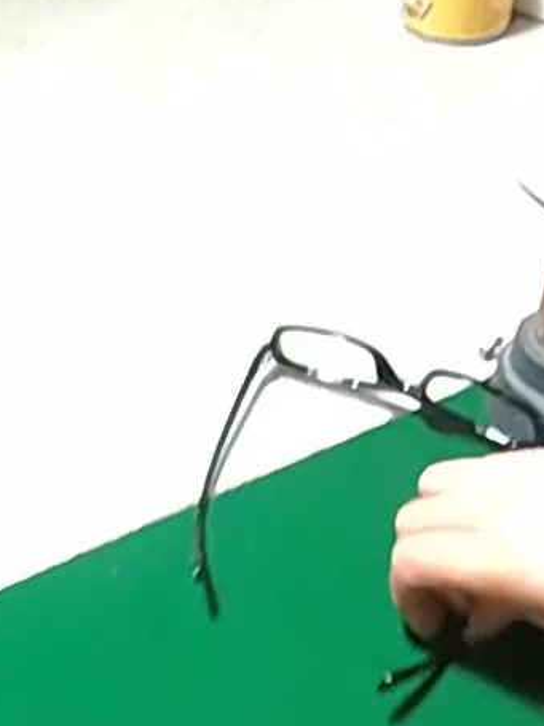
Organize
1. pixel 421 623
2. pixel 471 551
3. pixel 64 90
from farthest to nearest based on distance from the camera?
pixel 64 90, pixel 421 623, pixel 471 551

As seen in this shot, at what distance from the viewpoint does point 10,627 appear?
383 mm

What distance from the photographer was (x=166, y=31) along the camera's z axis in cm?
80.9

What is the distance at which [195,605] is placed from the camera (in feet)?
1.28

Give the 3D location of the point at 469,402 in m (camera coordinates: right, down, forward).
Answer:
(0.091, 0.018, 0.455)

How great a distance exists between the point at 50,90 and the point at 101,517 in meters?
0.42

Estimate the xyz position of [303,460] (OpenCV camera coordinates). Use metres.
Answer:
(0.015, 0.044, 0.452)

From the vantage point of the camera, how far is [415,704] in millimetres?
359

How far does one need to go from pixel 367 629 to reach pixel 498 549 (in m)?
0.08

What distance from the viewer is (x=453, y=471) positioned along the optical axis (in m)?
0.38

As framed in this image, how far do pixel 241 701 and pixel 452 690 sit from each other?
0.08 meters

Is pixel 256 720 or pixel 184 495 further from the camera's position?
pixel 184 495

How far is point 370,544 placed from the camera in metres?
0.41

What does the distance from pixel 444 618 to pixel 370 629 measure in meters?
0.03

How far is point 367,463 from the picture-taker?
1.471 feet

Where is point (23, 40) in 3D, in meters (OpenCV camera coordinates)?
(-0.184, -0.238, 0.769)

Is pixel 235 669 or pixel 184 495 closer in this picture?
pixel 235 669

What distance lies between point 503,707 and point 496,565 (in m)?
0.07

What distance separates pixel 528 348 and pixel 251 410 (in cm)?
13.2

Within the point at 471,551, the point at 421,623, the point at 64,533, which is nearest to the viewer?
the point at 471,551

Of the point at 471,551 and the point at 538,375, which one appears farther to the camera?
the point at 538,375

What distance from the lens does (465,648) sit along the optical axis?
1.225 feet

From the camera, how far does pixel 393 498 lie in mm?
431
